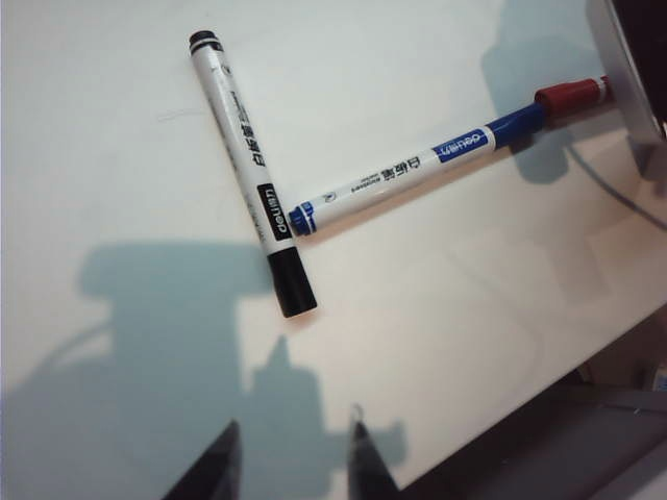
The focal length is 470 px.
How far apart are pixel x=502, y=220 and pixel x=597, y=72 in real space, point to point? 10.8 cm
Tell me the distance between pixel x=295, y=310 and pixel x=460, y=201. 10.6 cm
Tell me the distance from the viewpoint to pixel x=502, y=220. 25.4 cm
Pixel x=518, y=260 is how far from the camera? 25.2 cm
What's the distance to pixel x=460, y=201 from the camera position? 25.1 cm
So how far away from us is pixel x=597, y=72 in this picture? 27.4 cm
